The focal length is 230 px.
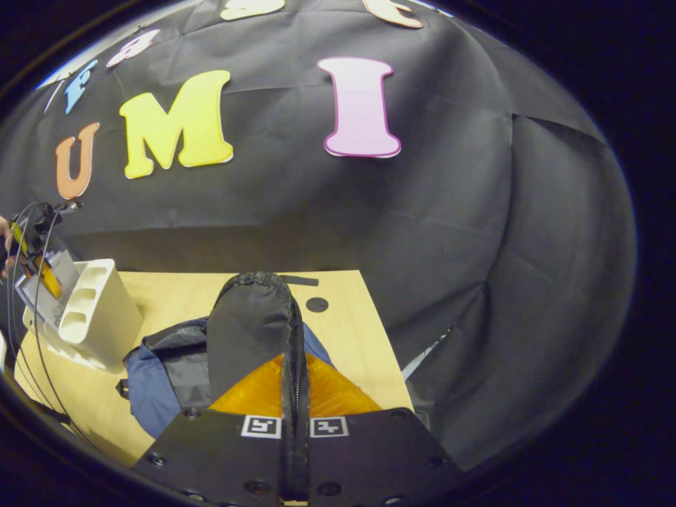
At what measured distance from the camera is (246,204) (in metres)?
0.514

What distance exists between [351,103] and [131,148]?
1.927 ft

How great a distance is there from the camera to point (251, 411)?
0.219 ft

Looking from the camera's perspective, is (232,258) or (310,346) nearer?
(310,346)

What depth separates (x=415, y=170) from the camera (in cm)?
49.1

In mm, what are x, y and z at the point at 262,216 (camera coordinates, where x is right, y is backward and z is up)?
(-178, -534, 105)

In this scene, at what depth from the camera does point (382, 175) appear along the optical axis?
0.497 metres

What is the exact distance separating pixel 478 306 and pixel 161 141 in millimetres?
1056

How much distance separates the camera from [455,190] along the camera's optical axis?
51.4 cm

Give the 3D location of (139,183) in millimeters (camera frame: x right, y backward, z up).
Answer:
(-532, -446, 249)

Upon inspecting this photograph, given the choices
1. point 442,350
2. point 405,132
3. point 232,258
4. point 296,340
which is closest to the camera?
point 296,340

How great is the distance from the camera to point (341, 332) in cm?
48.0

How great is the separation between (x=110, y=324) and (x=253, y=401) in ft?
1.550

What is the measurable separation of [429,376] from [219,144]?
3.729 feet

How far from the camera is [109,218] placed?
0.467m

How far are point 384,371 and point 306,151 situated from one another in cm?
53.0

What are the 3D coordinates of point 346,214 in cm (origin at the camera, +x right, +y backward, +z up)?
(2.4, -55.7, 10.8)

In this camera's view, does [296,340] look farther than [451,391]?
No

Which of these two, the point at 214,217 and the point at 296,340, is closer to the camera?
the point at 296,340

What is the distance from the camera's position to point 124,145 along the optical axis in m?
0.373

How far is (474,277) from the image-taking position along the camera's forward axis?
632 millimetres

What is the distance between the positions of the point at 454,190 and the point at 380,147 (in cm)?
22.0

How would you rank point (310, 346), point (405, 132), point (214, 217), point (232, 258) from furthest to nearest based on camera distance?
1. point (232, 258)
2. point (214, 217)
3. point (405, 132)
4. point (310, 346)
